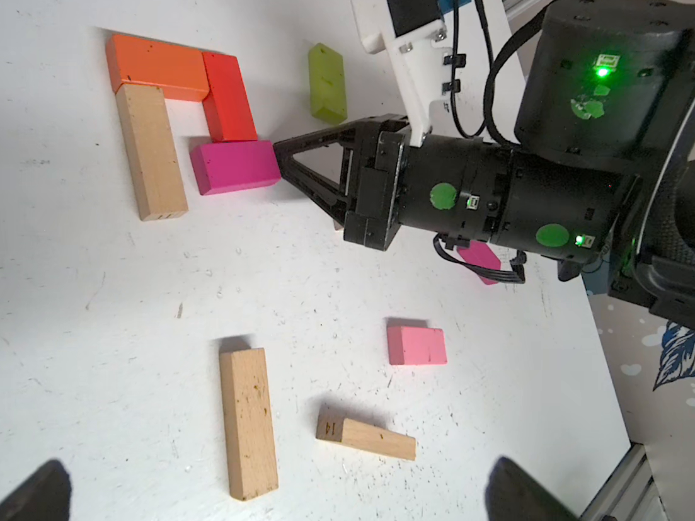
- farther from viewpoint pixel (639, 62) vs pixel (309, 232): Pixel (309, 232)
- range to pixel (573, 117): 21.3 centimetres
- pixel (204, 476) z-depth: 23.2 centimetres
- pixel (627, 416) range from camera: 76.3 centimetres
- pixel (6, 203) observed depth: 18.2 centimetres
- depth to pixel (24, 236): 18.5 centimetres
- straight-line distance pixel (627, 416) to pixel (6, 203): 86.8 centimetres
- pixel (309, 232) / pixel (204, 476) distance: 17.1 centimetres
